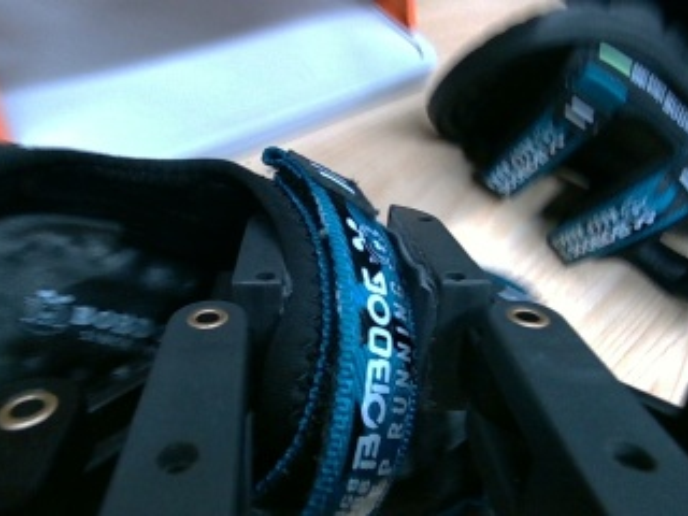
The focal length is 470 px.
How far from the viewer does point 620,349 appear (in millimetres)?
217

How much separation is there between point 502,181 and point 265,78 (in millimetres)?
125

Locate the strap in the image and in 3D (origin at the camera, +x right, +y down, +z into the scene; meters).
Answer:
(351, 323), at (0.001, 0.012, 0.082)

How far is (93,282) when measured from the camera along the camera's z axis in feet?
0.36

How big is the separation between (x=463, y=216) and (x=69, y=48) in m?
0.20

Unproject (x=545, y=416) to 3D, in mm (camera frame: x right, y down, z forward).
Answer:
(25, 20, 60)

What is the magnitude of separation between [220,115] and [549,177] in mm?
188

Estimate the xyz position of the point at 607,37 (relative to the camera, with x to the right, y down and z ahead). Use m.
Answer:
(0.108, -0.091, 0.200)

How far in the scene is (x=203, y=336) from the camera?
0.07m

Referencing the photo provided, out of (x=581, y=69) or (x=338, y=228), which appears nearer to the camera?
(x=338, y=228)

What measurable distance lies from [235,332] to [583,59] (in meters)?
0.19

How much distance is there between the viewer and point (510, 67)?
0.690 ft

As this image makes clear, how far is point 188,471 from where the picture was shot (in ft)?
0.16

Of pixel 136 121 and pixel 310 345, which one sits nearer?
pixel 310 345

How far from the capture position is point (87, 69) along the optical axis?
0.19 meters

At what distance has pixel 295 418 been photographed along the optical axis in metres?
0.08

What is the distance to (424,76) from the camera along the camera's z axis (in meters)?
0.28

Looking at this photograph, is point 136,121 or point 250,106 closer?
point 136,121
